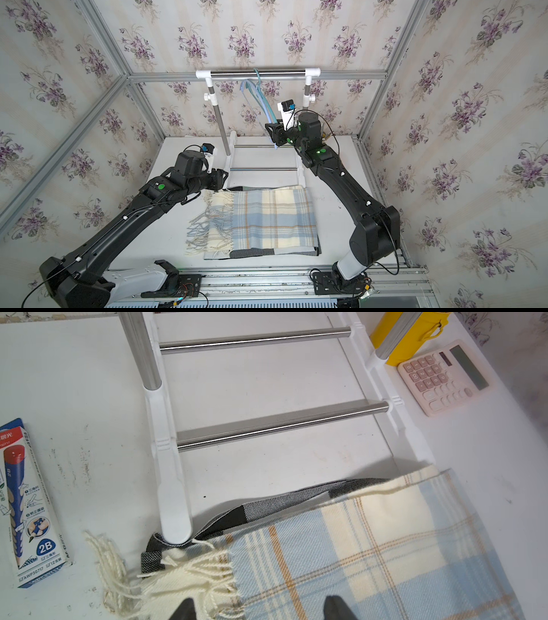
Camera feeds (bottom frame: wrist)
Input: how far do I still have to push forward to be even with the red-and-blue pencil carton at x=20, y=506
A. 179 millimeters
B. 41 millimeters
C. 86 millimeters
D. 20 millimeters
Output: A
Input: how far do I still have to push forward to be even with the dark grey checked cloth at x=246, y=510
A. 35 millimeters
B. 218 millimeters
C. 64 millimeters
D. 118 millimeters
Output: B
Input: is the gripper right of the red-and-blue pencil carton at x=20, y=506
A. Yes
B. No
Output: A
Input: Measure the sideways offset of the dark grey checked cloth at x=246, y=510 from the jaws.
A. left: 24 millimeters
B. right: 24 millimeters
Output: A
